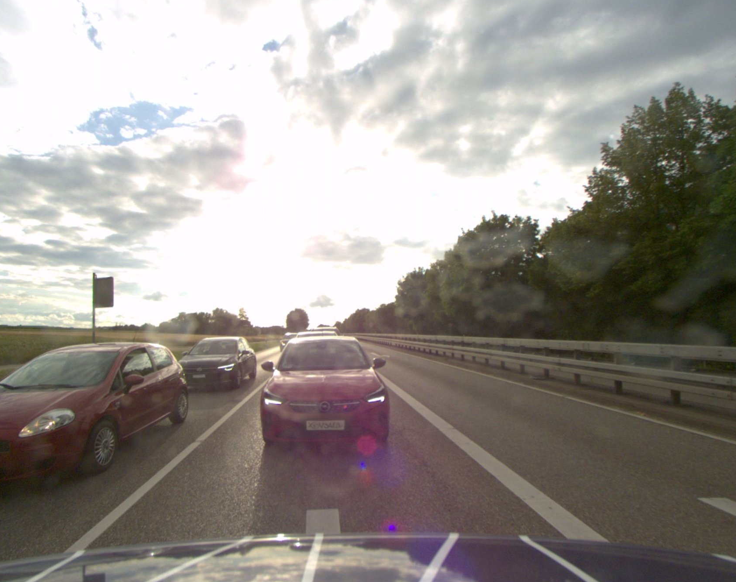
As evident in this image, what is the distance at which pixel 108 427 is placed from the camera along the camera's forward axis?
13.8 ft

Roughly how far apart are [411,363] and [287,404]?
14262 millimetres

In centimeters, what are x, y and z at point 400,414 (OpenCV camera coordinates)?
(59, 242, 769)

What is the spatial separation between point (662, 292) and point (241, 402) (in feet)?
74.9

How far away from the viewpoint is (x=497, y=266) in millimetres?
40109

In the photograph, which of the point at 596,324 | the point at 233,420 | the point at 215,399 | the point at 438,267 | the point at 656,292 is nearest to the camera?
the point at 233,420

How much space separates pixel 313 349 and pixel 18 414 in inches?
149

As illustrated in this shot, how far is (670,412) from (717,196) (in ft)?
50.2

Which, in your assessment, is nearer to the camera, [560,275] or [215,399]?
[215,399]

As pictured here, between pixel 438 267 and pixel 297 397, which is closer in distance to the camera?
pixel 297 397

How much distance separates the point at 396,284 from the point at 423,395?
2631 inches

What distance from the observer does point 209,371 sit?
994cm

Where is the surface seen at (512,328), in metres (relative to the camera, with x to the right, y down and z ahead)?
(13.63, 3.80, 40.43)

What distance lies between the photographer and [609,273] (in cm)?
2510

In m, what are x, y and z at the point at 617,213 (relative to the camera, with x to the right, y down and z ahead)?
(12.57, -3.79, 22.90)

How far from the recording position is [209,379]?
9.84 metres

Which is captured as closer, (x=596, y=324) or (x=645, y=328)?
(x=645, y=328)

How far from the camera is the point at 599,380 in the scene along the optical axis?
8.62m

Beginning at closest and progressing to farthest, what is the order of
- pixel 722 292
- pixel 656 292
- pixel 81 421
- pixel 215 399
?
pixel 81 421
pixel 215 399
pixel 722 292
pixel 656 292

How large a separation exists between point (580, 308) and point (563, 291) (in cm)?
331

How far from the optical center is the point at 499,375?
12.8 metres

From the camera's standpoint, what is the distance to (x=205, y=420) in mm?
7222

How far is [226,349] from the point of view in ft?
39.0
